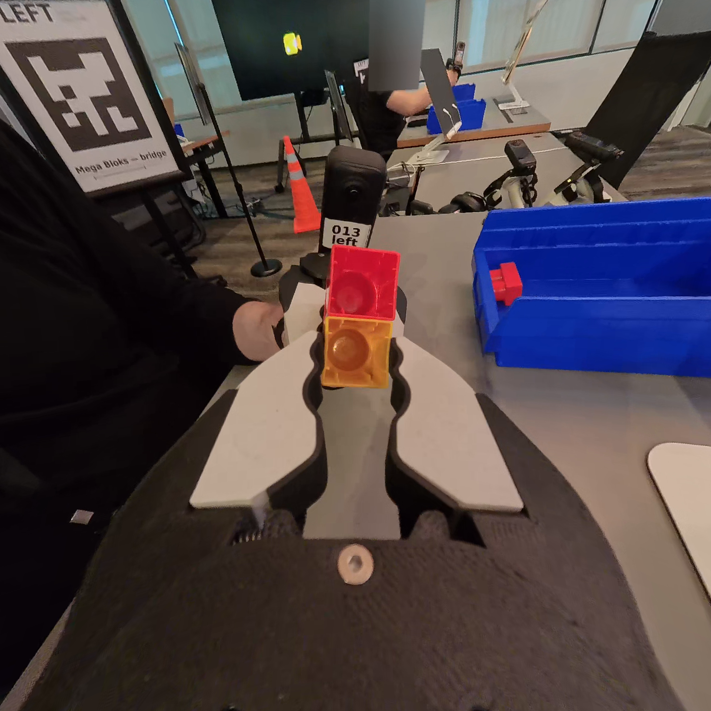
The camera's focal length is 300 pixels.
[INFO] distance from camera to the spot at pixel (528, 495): 6.5 centimeters
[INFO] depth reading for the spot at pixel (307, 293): 21.7 centimeters
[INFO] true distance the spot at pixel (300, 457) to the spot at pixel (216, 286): 37.2 centimeters
